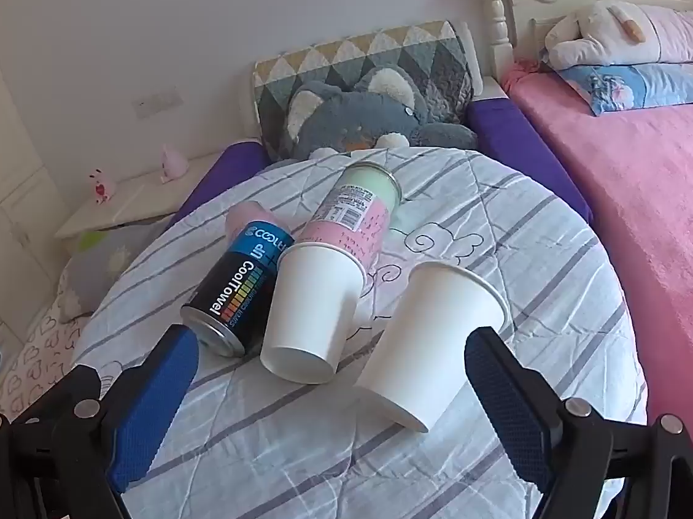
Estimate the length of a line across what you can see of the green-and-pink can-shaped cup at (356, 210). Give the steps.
Actual span ~ 6.2 cm
Edges: (326, 197), (388, 225)
Apparent span = sqrt((388 - 326)**2 + (225 - 197)**2) = 68 px
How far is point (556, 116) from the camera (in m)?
0.792
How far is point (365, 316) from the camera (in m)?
0.301
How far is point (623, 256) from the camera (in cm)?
47.1
